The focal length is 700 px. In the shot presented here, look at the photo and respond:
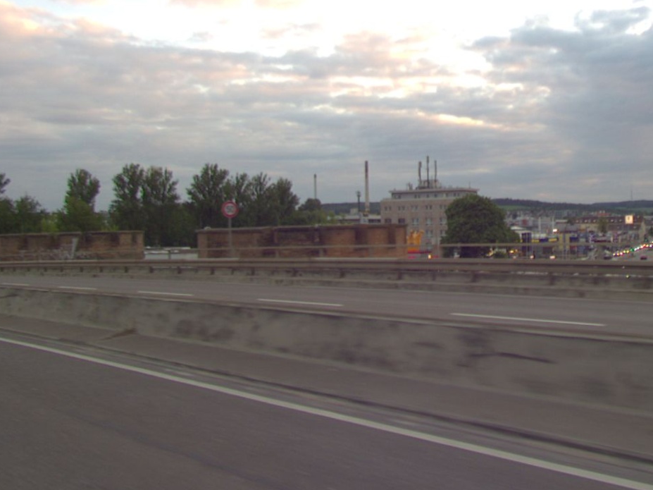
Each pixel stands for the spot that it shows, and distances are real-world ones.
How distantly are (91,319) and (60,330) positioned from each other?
664 millimetres

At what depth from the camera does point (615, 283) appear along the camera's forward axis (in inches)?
592

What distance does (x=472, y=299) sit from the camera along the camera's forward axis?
1589 centimetres

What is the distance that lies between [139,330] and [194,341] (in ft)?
5.46

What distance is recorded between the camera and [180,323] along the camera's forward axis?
10398mm

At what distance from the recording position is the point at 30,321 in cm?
1469

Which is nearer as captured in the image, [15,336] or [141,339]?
[141,339]

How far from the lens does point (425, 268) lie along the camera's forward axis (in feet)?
62.7

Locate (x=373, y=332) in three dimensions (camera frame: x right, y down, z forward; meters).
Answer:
(0.52, 0.90, 7.47)

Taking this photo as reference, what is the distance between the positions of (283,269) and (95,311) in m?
11.6

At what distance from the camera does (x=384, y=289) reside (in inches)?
772

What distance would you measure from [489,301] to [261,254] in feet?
50.8

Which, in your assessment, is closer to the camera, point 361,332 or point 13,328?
point 361,332

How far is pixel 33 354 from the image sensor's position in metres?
10.8

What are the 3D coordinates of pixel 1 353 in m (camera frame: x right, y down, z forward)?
(-4.62, 1.51, 10.88)

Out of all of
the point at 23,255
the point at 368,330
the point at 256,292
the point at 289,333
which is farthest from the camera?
the point at 23,255

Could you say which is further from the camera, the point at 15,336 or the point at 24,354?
the point at 15,336

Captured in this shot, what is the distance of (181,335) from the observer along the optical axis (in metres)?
10.4

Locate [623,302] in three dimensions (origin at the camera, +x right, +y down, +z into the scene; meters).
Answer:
(6.13, 1.17, 13.90)

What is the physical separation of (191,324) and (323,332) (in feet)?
9.28

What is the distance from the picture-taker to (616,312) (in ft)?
39.3

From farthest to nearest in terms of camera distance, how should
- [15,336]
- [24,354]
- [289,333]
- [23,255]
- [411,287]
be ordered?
[23,255], [411,287], [15,336], [24,354], [289,333]

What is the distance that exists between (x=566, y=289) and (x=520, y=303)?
70.7 inches
